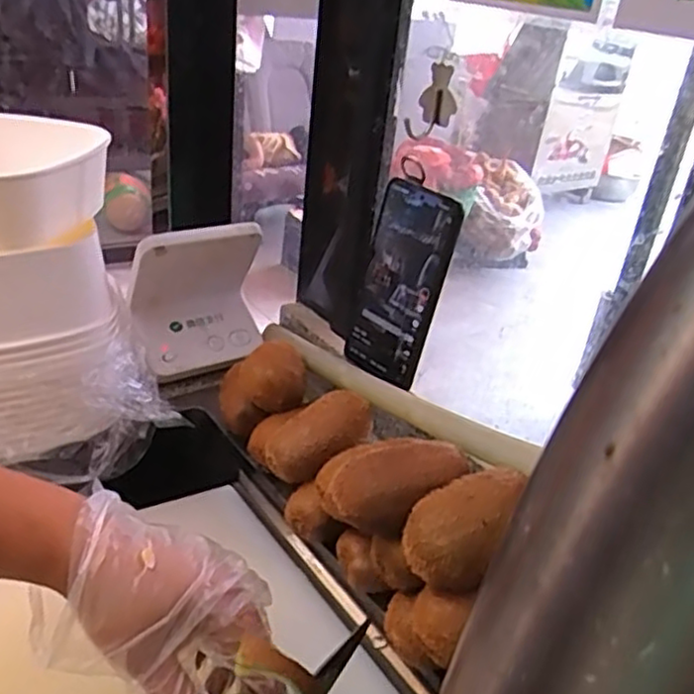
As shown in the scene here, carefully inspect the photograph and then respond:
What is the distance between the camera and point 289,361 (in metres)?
0.548

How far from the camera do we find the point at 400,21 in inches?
21.51

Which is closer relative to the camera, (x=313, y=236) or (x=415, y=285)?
(x=415, y=285)

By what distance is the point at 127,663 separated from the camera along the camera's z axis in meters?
0.335

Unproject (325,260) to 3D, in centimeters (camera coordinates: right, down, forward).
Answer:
(-2.1, -8.2, 66.7)

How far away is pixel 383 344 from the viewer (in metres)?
0.572

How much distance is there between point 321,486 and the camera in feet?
1.487

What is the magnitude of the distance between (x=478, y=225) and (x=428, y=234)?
2240 millimetres

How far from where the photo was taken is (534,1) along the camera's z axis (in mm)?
443

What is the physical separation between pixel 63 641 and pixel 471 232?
2572mm

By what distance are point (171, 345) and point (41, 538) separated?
0.316 meters

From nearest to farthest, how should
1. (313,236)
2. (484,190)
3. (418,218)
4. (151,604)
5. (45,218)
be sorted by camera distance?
(151,604) → (45,218) → (418,218) → (313,236) → (484,190)

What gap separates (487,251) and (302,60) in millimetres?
1053

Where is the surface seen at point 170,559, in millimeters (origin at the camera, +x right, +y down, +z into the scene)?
(-86, 104, 342)

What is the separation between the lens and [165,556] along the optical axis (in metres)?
0.343

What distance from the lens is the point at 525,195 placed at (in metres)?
2.803

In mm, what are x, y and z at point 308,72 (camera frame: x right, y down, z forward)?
(-152, -1081, 2753)

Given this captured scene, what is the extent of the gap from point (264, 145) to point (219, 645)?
8.754 ft

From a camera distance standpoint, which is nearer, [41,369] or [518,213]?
[41,369]

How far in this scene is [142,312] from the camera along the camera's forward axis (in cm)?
62.5

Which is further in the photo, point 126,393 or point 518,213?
point 518,213

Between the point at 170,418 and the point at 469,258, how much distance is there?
8.005 ft

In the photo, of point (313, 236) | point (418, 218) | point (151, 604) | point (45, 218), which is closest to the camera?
point (151, 604)
